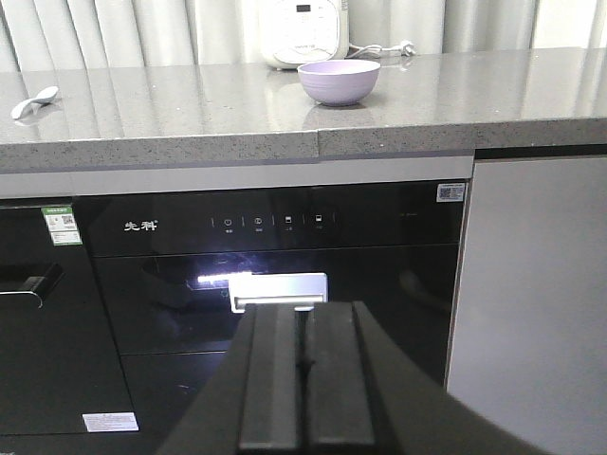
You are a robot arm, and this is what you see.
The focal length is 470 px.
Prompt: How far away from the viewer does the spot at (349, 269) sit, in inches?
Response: 30.5 inches

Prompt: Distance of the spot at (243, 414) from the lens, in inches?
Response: 3.0 inches

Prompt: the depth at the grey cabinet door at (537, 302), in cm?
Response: 80.3 centimetres

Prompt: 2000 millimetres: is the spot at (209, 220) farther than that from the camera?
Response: nope

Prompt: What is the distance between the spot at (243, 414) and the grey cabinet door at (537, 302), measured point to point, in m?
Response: 0.840 metres

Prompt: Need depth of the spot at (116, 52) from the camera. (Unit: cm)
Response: 123.3 centimetres

